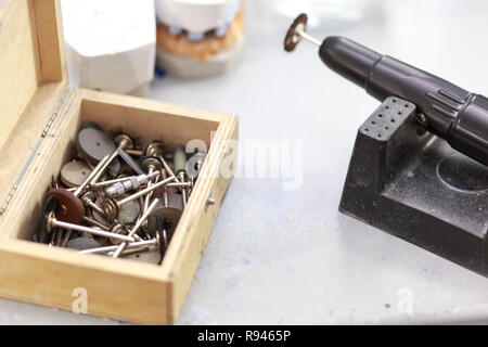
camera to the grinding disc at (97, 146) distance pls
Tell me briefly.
Maybe 417mm.
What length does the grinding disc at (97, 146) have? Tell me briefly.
I'd say 21mm.
